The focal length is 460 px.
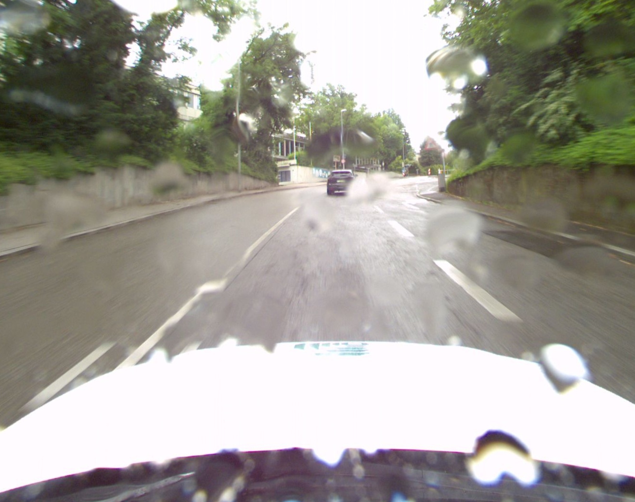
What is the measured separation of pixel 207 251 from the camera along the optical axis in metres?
9.10

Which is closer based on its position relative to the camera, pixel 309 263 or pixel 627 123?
pixel 309 263

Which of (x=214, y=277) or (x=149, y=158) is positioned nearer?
(x=214, y=277)

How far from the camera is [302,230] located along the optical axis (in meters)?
11.9

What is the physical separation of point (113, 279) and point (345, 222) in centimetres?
780

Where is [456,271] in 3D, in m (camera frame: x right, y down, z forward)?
(2.08, 0.27, 7.09)

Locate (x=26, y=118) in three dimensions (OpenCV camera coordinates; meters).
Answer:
(-9.09, -4.08, 14.13)

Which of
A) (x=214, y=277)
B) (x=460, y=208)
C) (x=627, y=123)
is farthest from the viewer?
(x=460, y=208)

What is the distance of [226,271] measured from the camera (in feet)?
23.9

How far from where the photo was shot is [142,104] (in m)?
21.4

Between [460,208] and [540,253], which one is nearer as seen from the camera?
[540,253]

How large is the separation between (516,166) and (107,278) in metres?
13.1

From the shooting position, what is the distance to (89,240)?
1094 centimetres

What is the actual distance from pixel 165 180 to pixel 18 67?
9076 millimetres

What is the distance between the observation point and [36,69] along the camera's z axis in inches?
574

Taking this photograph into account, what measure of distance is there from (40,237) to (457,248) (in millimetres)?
8944

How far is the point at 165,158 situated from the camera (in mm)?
22747

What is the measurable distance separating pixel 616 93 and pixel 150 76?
18.8 metres

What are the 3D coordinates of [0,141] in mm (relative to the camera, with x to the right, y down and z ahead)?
(-9795, -3364, 14150)

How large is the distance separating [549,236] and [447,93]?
13687 millimetres

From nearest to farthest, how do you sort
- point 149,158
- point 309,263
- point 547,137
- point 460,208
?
point 309,263, point 547,137, point 460,208, point 149,158

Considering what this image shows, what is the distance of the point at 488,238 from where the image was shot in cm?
1007

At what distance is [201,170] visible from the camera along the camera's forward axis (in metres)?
27.5
